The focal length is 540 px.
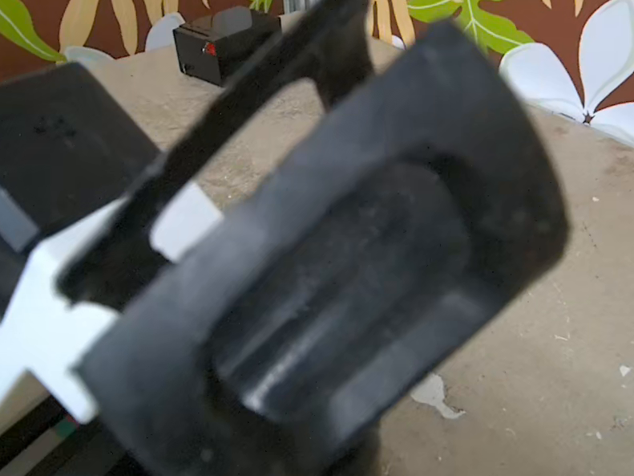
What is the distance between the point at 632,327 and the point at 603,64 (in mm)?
305

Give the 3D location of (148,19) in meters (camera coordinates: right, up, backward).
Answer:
(-0.217, 0.264, -0.736)

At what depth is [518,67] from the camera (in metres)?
0.59

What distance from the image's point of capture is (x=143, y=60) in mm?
672

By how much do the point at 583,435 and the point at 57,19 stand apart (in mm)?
684

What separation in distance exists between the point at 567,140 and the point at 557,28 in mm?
128

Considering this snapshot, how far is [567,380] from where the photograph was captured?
28.8 centimetres

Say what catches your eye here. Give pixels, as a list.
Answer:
- clip [340,279]

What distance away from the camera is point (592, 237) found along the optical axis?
38.0cm

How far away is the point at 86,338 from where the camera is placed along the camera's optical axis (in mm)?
81

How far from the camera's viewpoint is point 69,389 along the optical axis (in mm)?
89

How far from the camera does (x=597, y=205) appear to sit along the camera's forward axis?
41.0 centimetres

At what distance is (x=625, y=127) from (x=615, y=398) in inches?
13.20

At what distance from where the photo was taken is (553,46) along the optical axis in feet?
1.81

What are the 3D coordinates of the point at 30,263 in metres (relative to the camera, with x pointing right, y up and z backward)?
(-0.041, -0.004, -0.081)
